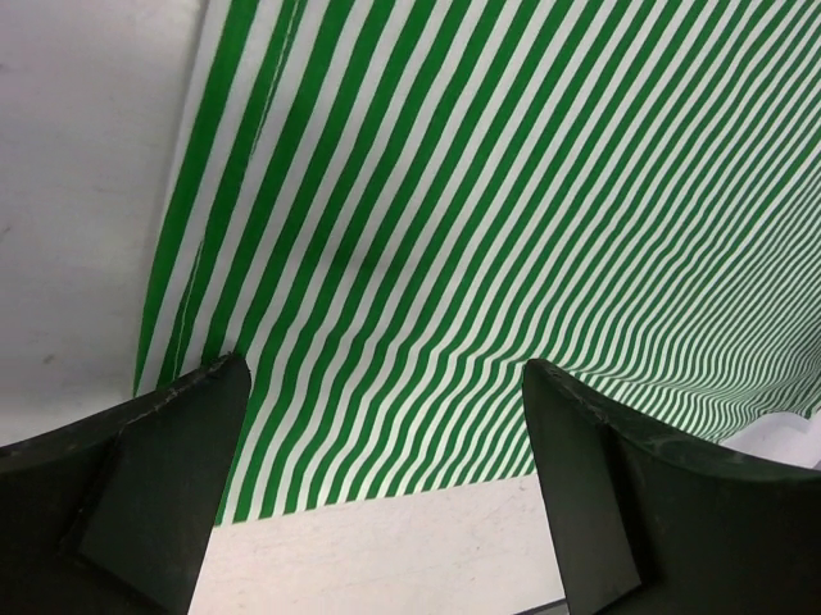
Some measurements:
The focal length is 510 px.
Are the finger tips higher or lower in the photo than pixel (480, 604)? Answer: Higher
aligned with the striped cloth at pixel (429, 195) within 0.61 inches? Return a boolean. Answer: False
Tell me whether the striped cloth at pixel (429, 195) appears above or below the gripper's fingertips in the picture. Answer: Above
